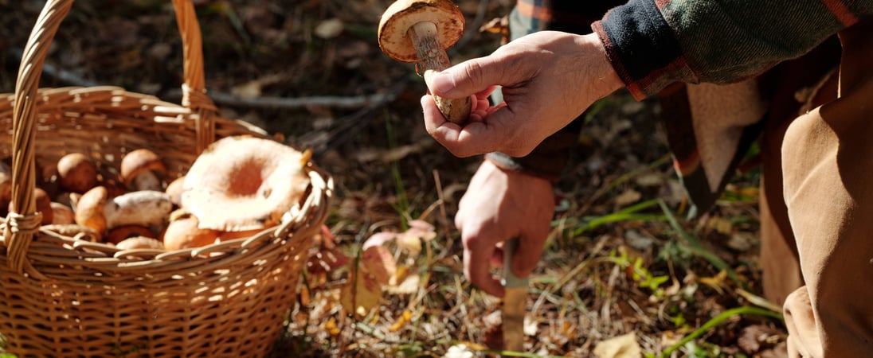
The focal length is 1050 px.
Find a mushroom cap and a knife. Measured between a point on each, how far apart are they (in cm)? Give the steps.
Mushroom cap: pixel (244, 184), depth: about 109.4 cm
Knife: pixel (512, 301), depth: about 106.3 cm
Gap across the image: about 30.3 cm
Depth gap = 109.4 - 106.3 = 3.1 cm
Total distance = sqrt(gap across the image^2 + depth gap^2) = sqrt(30.3^2 + 3.1^2) = 30.5 cm
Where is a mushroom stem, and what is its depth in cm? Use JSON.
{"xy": [437, 64], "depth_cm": 79.0}
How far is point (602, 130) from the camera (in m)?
1.572
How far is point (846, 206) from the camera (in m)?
0.796
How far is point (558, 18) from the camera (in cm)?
99.1
